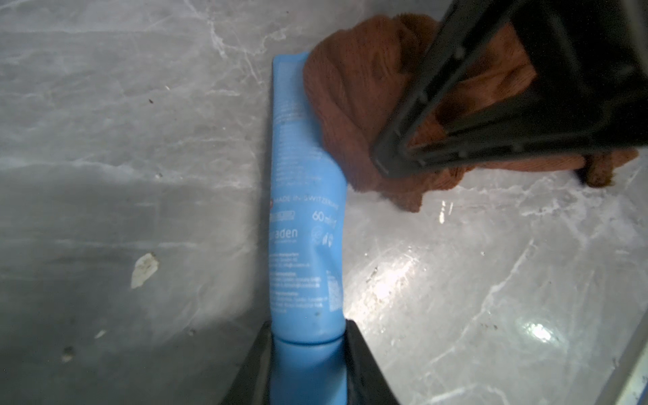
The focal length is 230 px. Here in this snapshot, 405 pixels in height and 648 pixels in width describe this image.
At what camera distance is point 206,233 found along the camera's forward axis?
100mm

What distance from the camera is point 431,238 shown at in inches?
4.77

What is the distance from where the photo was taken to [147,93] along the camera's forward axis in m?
0.107

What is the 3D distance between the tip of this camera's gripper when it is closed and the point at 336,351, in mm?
16

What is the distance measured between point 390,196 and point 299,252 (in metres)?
0.062

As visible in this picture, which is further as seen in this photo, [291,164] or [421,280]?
[421,280]

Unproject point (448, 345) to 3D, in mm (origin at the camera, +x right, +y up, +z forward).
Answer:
(66, -66, 112)

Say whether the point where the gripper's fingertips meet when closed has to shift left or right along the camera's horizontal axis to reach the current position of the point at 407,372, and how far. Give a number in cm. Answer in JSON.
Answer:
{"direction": "right", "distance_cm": 4.3}

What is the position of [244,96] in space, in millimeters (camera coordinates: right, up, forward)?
(-36, 51, 116)

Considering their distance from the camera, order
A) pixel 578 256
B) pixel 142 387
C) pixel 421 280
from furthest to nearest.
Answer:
pixel 578 256, pixel 421 280, pixel 142 387

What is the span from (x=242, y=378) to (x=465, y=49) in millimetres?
111

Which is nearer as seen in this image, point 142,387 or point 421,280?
point 142,387

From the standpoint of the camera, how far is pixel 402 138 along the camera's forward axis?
88mm

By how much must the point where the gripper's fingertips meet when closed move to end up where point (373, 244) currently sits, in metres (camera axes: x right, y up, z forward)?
(0.029, 0.031, 0.019)

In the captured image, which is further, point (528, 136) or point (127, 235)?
point (127, 235)

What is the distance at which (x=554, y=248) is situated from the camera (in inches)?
5.35

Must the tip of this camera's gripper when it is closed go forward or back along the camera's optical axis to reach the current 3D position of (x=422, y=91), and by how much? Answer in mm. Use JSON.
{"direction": "back", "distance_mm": 19}

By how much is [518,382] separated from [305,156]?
15.2 centimetres

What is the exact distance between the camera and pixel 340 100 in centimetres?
9.5

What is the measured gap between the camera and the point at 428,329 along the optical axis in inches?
4.39

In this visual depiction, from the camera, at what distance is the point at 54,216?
91 millimetres

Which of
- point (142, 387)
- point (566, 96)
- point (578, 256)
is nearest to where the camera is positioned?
point (566, 96)

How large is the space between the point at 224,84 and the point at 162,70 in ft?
0.095

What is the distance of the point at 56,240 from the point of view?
0.294ft

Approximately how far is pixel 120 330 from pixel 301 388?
0.073 m

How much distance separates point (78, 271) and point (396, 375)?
0.141 meters

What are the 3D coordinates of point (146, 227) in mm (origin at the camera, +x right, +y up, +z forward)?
(-72, -10, 96)
